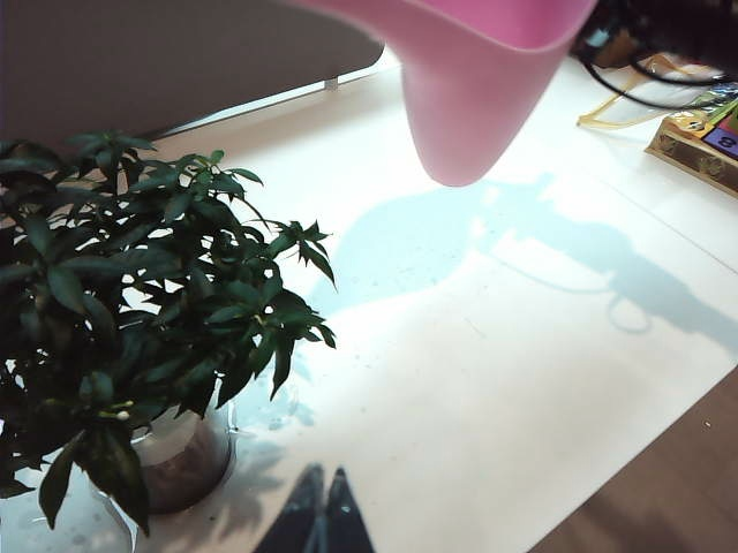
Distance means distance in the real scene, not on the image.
distance between the spot at (96, 106) and the spot at (519, 514) ... 68.6 centimeters.
depth offset the spot at (377, 355) relative to the spot at (356, 462) ... 7.6 centimeters.
nearer of the spot at (420, 44) and the spot at (437, 227) ... The spot at (420, 44).
relative depth the spot at (334, 235) wrt the spot at (519, 514) ... 21.3 centimeters.
the spot at (96, 106) z distance from camera ... 68.1 centimeters.
measured distance the spot at (334, 235) to the spot at (420, 44) ... 33.9 centimeters.
